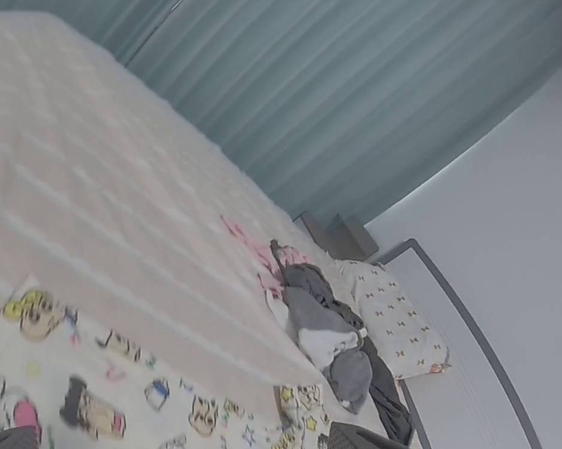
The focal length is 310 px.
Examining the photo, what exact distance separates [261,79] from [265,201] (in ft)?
1.839

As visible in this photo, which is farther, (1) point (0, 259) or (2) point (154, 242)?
(2) point (154, 242)

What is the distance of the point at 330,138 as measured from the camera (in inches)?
66.18

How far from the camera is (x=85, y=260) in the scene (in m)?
0.279

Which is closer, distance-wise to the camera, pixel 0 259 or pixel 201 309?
pixel 0 259

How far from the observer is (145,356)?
0.258 meters

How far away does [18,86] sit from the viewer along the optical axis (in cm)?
36.7

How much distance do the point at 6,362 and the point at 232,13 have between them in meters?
1.396

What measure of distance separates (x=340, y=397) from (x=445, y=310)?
44.35 inches

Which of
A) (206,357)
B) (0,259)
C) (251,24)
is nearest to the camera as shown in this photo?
(0,259)

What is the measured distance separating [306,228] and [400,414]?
49.77 inches

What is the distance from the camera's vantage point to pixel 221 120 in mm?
1408

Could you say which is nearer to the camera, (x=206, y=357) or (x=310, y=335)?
(x=206, y=357)

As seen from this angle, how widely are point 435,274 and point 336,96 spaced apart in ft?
3.403

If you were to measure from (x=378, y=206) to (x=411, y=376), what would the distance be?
43.85 inches

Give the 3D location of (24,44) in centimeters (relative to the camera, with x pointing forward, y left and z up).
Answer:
(47.8, 50.4, 42.5)

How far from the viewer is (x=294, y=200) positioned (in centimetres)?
186.6

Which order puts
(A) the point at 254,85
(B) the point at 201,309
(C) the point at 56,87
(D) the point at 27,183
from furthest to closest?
(A) the point at 254,85 > (C) the point at 56,87 > (B) the point at 201,309 > (D) the point at 27,183

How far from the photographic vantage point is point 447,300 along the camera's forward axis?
60.81 inches

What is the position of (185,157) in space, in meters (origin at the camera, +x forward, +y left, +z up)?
(0.798, 0.244, 0.183)

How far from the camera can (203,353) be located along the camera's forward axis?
34.8 cm

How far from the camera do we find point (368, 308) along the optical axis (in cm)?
139.1

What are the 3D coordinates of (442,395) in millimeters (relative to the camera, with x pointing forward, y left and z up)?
(1266, -778, -718)
